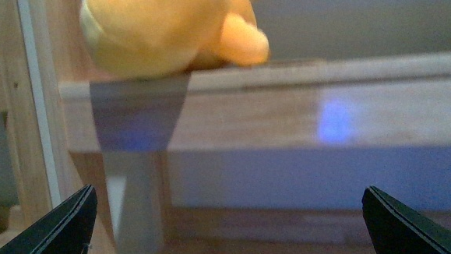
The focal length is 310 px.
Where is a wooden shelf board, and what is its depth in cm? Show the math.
Location: (370, 101)
Opposite edges: (255, 68), (257, 147)
Size in the image = √((257 - 255)² + (147 - 68)²) = 79 px
Real size ≈ 6.7 cm
Depth = focal length · real size / size in the image = 310 · 6.7 / 79 = 26.3 cm
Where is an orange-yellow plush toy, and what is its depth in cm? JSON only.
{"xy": [167, 12], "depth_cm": 22.3}
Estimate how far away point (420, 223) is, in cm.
8.0
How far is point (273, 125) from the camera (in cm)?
26.2
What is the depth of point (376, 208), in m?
0.09
